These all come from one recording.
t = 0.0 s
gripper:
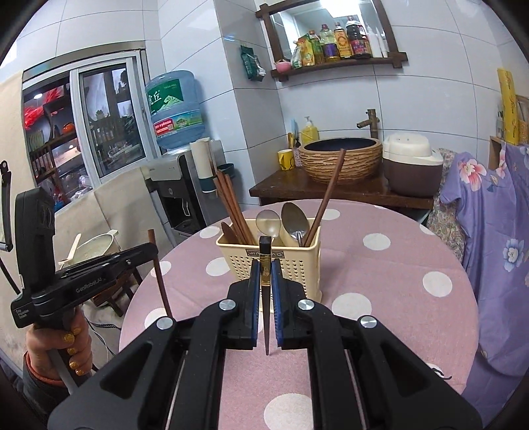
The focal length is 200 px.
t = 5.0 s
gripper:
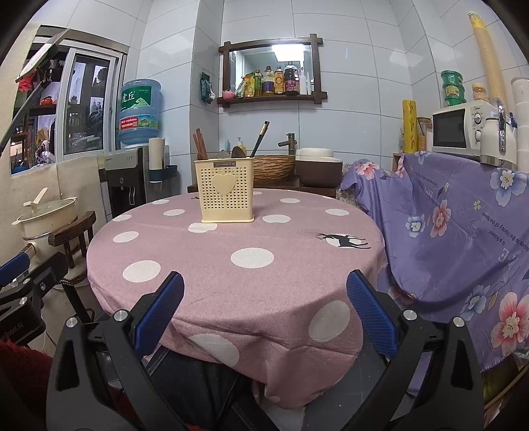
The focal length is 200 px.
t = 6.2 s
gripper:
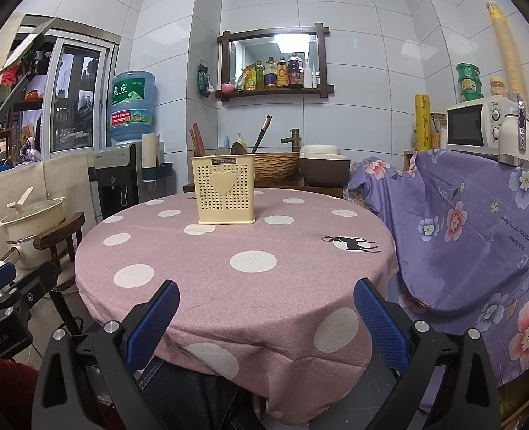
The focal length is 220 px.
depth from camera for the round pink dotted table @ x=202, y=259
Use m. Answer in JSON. {"result_m": 0.332}
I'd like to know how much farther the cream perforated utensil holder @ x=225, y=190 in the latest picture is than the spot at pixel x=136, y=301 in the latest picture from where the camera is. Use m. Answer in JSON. {"result_m": 0.251}
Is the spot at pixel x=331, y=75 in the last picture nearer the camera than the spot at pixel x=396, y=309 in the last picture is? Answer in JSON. {"result": false}
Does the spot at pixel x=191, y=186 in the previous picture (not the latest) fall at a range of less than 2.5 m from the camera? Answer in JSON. {"result": true}
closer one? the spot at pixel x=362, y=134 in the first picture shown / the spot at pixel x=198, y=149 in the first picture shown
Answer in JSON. {"result": "spot at pixel x=198, y=149 in the first picture shown"}
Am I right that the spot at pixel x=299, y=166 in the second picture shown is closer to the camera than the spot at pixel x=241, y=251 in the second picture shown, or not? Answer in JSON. {"result": false}
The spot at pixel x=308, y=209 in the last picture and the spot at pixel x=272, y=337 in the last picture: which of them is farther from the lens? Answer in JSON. {"result": "spot at pixel x=308, y=209 in the last picture"}
